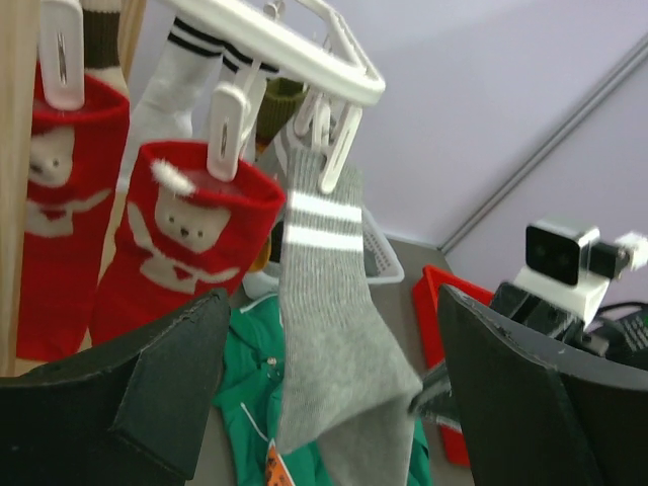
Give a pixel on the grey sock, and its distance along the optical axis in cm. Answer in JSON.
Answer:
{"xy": [329, 335], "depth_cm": 23.3}

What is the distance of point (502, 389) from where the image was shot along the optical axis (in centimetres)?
9.0

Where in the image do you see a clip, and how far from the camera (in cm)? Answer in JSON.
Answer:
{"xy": [334, 163], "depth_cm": 23.6}

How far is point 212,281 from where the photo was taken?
23.7cm

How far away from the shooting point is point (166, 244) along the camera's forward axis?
0.710 ft

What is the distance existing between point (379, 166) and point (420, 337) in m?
0.402

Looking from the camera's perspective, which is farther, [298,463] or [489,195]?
[489,195]

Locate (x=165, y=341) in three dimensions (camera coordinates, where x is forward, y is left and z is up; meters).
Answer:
(0.094, 0.039, -0.023)

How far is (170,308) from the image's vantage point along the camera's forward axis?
0.826 feet

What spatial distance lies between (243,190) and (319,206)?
2.15 inches

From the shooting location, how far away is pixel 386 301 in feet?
2.931

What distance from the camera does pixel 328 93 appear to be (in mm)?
178

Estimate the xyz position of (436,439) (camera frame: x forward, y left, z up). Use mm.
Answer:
(695, -191, -347)

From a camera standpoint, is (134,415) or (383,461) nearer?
(134,415)

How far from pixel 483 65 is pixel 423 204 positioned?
1.240ft

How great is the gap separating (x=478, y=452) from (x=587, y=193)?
1.001m

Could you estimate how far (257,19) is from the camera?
0.145 m

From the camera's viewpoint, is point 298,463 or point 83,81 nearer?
point 83,81

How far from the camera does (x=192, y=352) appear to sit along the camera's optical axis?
11.0 cm
